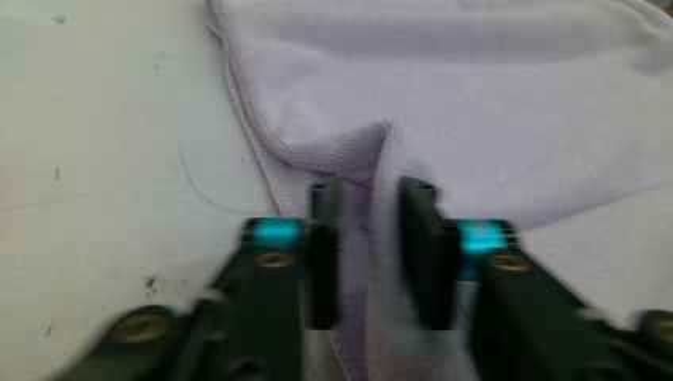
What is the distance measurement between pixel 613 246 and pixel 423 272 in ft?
0.398

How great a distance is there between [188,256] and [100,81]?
0.324ft

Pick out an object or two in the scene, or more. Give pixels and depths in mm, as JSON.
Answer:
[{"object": "cloth", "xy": [381, 238], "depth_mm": 97}]

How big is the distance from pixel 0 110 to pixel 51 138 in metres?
0.025

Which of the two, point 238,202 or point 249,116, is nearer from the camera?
point 238,202

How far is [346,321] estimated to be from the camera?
9.3 centimetres

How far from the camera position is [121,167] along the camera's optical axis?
0.132 metres

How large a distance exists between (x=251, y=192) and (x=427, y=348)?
0.086m

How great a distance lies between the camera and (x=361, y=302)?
0.097 m

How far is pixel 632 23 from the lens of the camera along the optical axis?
264 millimetres

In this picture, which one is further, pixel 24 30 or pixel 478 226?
pixel 24 30

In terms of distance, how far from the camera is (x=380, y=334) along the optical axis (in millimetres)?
87

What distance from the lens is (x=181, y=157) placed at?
14.1cm

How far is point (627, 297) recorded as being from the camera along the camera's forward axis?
12.9cm

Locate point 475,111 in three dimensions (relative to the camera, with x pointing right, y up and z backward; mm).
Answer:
(77, 44, -190)

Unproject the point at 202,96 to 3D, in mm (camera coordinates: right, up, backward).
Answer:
(-64, 45, -163)

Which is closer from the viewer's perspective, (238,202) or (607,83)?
(238,202)

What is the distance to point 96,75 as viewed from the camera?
0.515 ft
